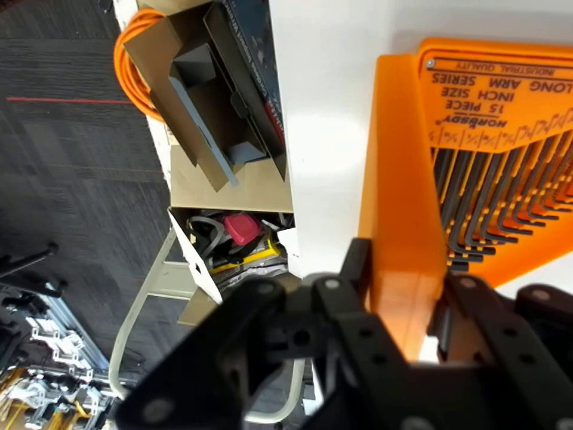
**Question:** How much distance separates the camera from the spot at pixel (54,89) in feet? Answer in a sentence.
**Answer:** Looking through the camera, the spot at pixel (54,89) is about 6.7 ft away.

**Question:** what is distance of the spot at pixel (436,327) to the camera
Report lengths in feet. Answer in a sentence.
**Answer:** Relative to the camera, the spot at pixel (436,327) sits at a depth of 0.5 ft.

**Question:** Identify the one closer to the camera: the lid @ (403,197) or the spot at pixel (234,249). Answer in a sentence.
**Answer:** From the camera's viewpoint, the closer of the lid @ (403,197) and the spot at pixel (234,249) is the lid @ (403,197).

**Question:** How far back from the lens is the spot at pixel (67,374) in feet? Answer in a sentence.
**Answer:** The distance from the camera to the spot at pixel (67,374) is 16.5 ft.

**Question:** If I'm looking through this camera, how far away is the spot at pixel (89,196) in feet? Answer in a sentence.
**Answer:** Measured from the camera, the spot at pixel (89,196) is 8.5 ft away.

